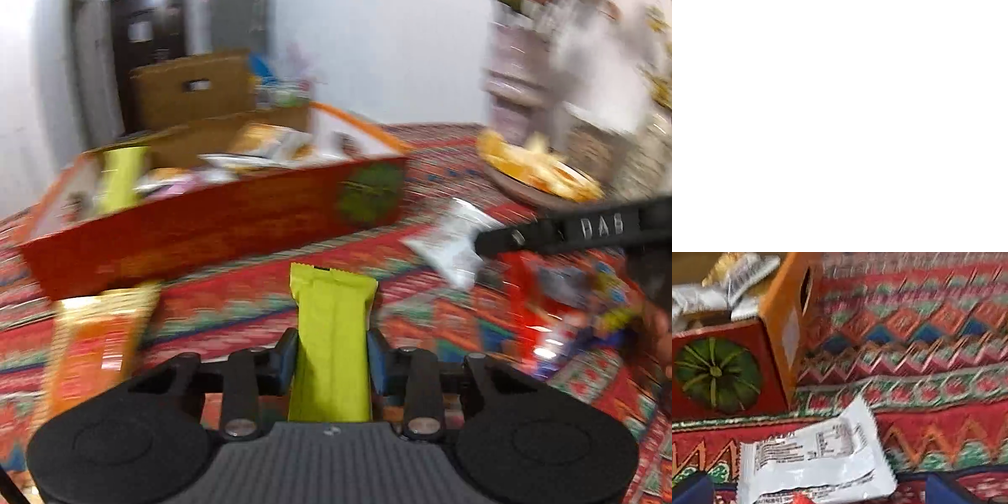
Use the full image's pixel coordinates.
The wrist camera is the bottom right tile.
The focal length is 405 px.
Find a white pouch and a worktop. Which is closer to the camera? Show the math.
White pouch: at (815, 469), depth ≈ 19.2 cm
Worktop: at (956, 338), depth ≈ 28.0 cm
Compare the depths: 19.2 < 28.0
Answer: white pouch
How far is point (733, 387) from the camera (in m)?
0.240
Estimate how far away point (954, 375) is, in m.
0.249
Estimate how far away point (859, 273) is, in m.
0.403
